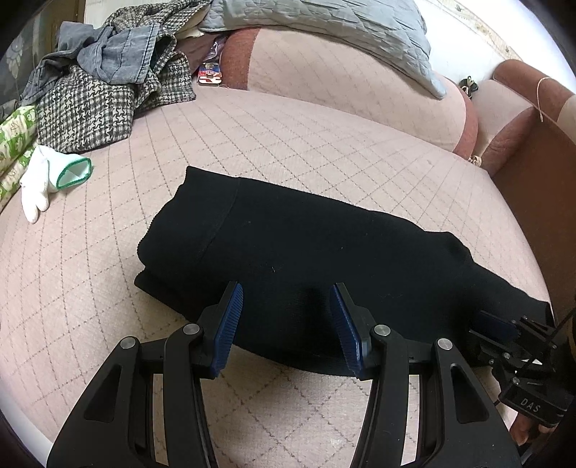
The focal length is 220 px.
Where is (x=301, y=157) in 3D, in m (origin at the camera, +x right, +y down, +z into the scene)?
(0.019, -0.094, 0.251)

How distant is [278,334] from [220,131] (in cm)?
25.5

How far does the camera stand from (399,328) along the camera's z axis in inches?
5.05

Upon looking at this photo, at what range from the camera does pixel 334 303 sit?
0.347 feet

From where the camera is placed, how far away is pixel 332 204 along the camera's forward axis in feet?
0.536

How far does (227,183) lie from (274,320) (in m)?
0.104

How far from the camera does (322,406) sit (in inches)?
3.93

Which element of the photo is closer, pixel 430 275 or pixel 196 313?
pixel 196 313

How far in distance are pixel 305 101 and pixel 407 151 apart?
9.58 inches

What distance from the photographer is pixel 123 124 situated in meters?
0.214

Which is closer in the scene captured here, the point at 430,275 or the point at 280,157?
the point at 430,275

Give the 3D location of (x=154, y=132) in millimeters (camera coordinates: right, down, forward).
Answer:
(-179, -143, 242)

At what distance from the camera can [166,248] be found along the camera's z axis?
0.121 m

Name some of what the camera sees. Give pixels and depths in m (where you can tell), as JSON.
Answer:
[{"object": "white glove", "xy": [47, 180]}, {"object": "grey quilted cushion", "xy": [336, 17]}, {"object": "pink quilted sofa seat", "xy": [288, 144], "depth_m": 0.264}]

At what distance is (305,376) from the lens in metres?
0.112

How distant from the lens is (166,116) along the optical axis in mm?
275

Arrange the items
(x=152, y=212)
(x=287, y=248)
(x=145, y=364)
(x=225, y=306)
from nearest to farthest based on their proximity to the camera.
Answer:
(x=145, y=364)
(x=225, y=306)
(x=287, y=248)
(x=152, y=212)

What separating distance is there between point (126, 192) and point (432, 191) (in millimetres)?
384
